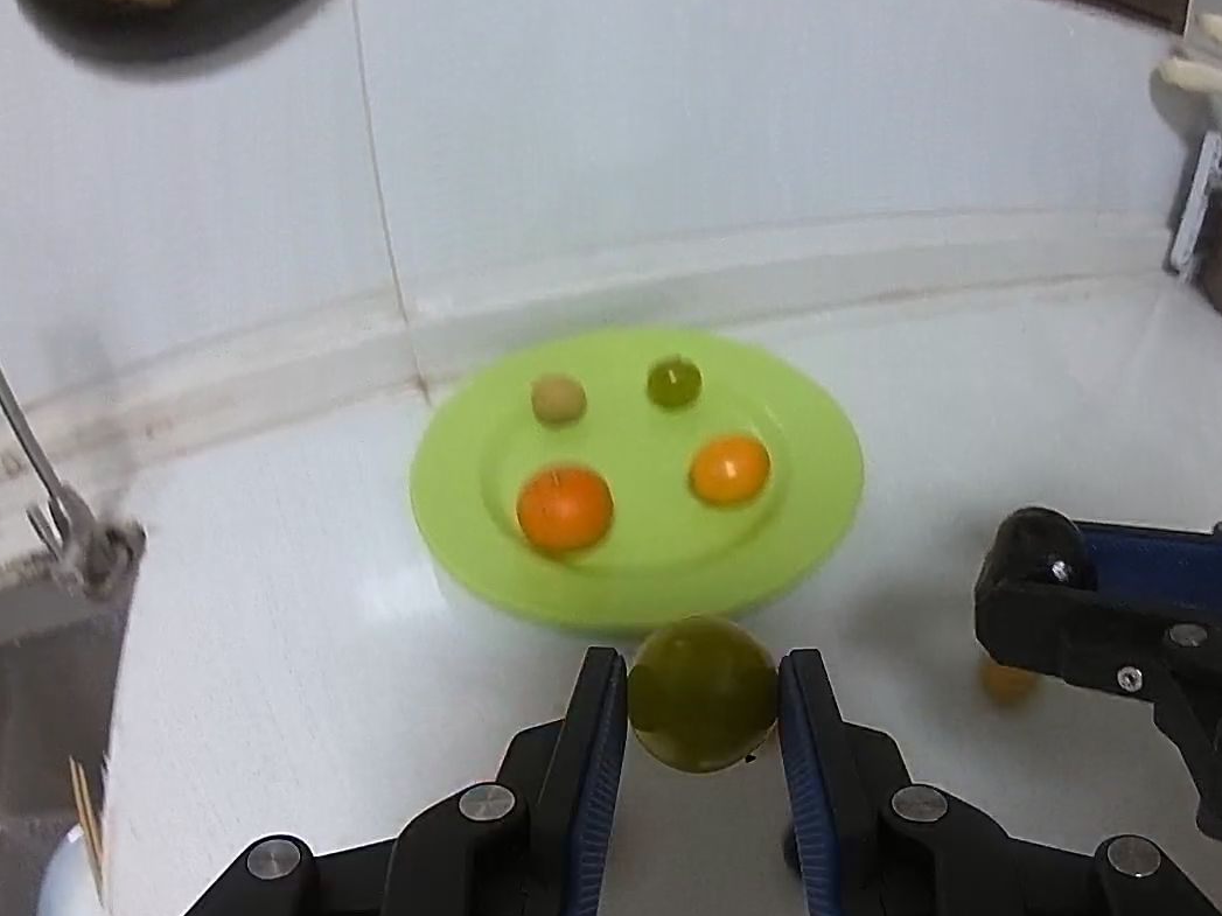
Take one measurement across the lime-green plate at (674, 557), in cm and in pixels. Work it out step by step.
Actual span ≈ 21.5 cm
Opposite edges: (416, 520), (854, 434)
Apparent span = sqrt((854 - 416)^2 + (520 - 434)^2) = 446 px
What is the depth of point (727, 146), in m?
0.405
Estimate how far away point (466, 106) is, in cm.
33.2
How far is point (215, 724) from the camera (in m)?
0.238
